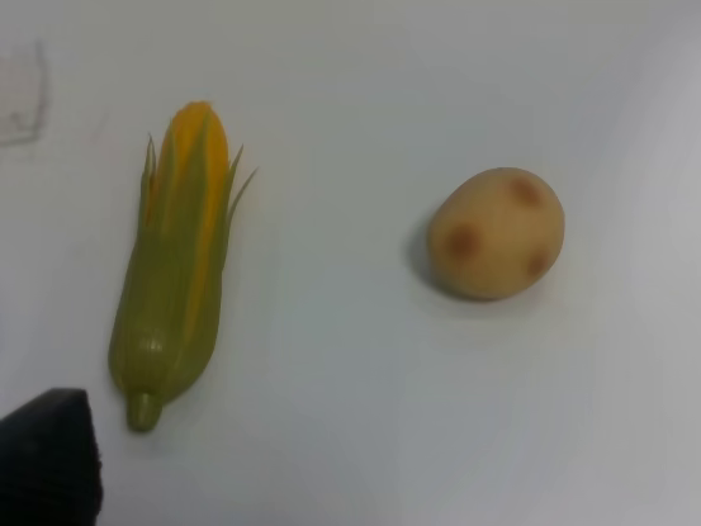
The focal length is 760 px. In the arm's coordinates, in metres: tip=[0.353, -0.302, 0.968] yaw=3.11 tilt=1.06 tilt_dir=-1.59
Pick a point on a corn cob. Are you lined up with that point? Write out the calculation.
Corn cob: at (173, 266)
Where the gripper would land, going straight down: below the picture
Offset right in the picture ≈ -0.122 m
Offset up in the picture ≈ 0.179 m
Picture right, in the arm's axes = (cos(yaw), sin(yaw)) = (cos(3.11), sin(3.11)) = (-1.000, 0.032)
Picture up, in the arm's axes = (-sin(yaw), cos(yaw)) = (-0.032, -1.000)
Move = offset right × picture right + offset up × picture up = -0.122 × (-1.000, 0.032) + 0.179 × (-0.032, -1.000) = (0.116, -0.183) m
Target = tip + move = (0.353, -0.302) + (0.116, -0.183) = (0.469, -0.485) m
Length of the move = √(0.116² + (-0.183)²) = 0.217 m
Lined up (within 0.02 m)? 0.217 ≥ 0.02, so no
